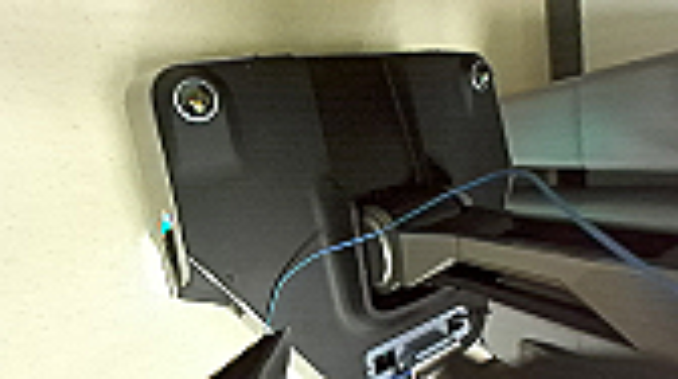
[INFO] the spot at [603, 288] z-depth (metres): 0.263
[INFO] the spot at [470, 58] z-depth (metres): 0.725
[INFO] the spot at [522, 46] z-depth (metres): 1.244
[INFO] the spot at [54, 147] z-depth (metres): 0.651
